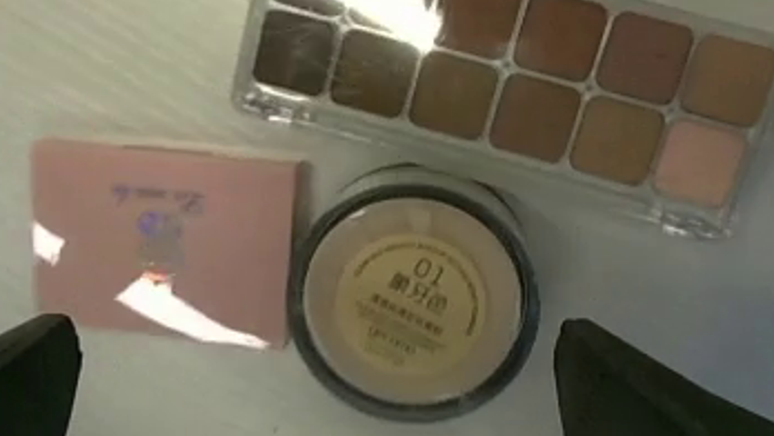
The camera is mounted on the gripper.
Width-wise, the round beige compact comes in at 0.061m.
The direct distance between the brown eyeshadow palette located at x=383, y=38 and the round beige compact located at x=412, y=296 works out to 0.065m.
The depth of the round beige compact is 0.214m.
